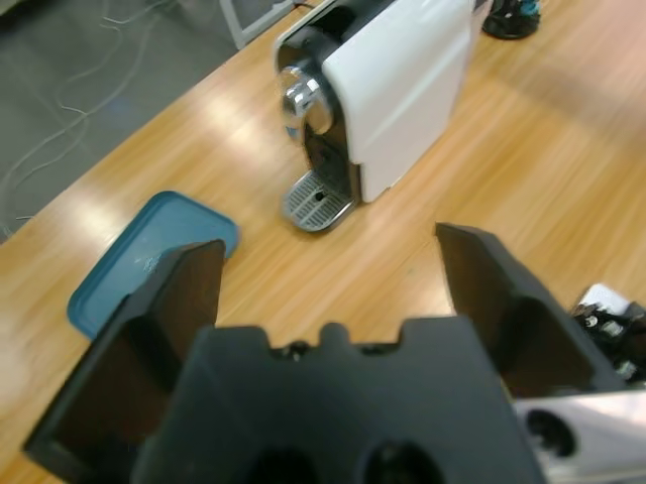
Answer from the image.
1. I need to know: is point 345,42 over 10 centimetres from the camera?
Yep
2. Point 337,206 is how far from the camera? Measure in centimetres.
40.6
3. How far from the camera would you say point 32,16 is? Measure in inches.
88.3
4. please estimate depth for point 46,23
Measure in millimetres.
2158
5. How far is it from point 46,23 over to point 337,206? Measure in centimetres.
330.9
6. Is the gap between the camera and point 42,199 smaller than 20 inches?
Nope
